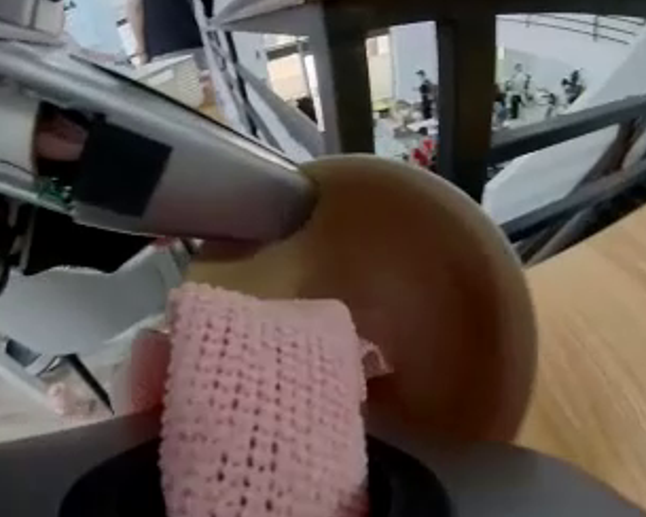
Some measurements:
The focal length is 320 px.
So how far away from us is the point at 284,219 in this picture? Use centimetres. Approx. 10.4 cm.
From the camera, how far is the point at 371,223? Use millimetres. Approx. 115 mm.
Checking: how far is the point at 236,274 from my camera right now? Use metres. Approx. 0.108 m.
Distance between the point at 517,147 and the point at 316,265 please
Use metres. Approx. 0.403 m.
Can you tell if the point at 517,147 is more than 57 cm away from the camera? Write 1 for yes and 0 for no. 0
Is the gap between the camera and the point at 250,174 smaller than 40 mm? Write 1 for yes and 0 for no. 0
